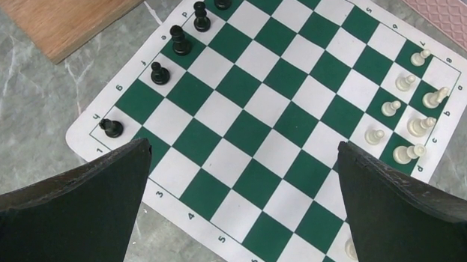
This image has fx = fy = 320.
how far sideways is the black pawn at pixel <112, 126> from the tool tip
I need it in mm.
It's 133 millimeters left.
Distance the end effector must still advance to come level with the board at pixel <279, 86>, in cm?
The board at pixel <279, 86> is 16.3 centimeters ahead.
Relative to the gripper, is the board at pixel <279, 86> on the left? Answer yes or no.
no
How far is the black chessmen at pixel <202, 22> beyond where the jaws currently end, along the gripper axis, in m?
I'd say 0.218 meters.
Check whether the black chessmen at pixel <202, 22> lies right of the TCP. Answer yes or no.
no
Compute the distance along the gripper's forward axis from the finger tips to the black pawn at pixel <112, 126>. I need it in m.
Approximately 0.102 meters.
